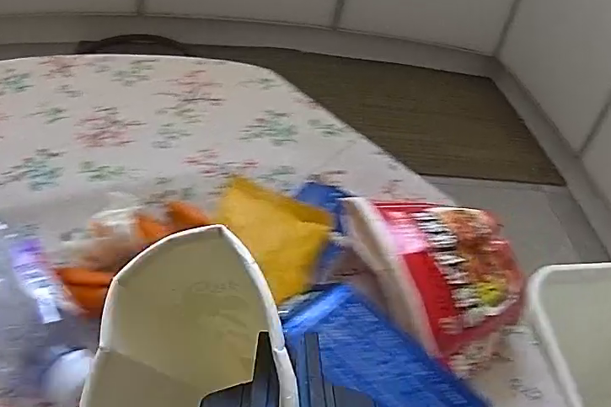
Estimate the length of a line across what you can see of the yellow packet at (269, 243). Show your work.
Actual span: about 6.6 cm
Edges: (216, 222), (315, 262)
Span in pixels = sqrt((315 - 216)^2 + (262 - 222)^2) = 107 px
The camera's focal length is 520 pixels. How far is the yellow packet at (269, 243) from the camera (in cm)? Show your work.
Depth = focal length * actual span / span in pixels = 520 * 6.6 / 107 = 32.1 cm
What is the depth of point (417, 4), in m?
1.007
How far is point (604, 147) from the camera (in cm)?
78.4
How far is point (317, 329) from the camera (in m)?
0.266
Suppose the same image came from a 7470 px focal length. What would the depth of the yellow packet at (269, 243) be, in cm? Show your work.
Depth = focal length * actual span / span in pixels = 7470 * 6.6 / 107 = 460.8 cm
